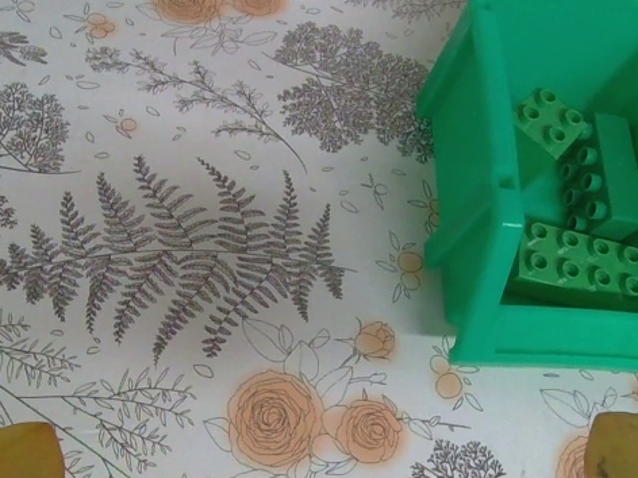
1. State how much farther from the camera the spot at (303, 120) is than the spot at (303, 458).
7.1 cm
